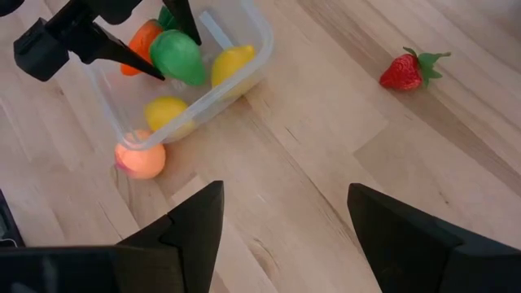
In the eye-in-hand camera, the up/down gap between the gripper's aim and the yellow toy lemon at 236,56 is 5 centimeters up.
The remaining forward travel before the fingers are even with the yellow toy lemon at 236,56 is 17 centimeters.
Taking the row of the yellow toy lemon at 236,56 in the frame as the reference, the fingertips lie below it.
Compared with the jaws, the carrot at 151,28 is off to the left.
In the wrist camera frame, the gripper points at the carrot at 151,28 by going up.
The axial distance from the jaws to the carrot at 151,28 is 21 centimeters.
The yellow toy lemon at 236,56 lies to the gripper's left.
